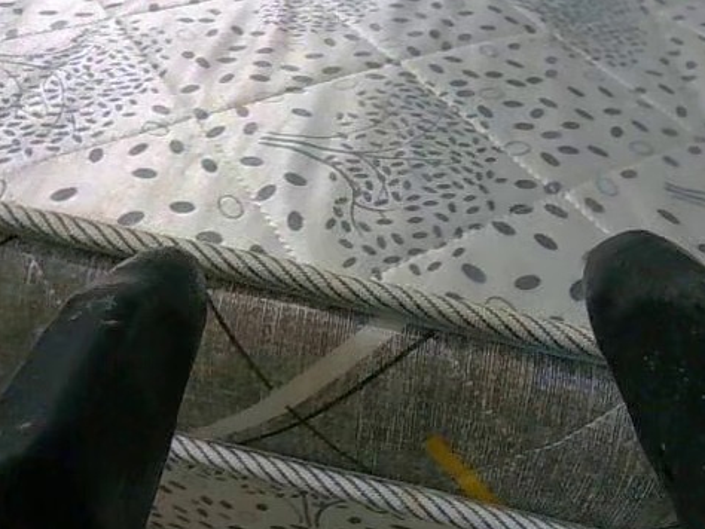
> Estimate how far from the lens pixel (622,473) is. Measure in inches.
Close to 7.4in.
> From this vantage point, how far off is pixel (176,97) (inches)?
9.7in or so.
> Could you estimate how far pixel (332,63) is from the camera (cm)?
Around 27.1cm.
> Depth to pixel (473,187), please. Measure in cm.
22.1cm or so.
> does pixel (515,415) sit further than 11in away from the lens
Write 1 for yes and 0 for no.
0
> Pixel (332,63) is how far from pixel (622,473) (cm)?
That's roughly 20.1cm.
